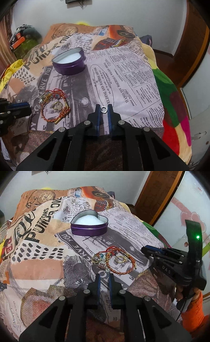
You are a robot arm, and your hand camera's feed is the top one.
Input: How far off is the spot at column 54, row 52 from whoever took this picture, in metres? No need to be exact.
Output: 0.24 m
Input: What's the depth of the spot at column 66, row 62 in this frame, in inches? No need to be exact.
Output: 8 in
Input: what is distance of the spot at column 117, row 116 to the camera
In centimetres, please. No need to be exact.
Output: 9 cm
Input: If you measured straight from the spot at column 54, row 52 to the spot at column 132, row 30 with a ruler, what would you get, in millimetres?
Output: 629 mm
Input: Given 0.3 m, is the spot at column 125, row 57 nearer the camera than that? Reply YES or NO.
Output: YES
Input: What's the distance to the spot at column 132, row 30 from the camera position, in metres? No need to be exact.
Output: 0.53 m
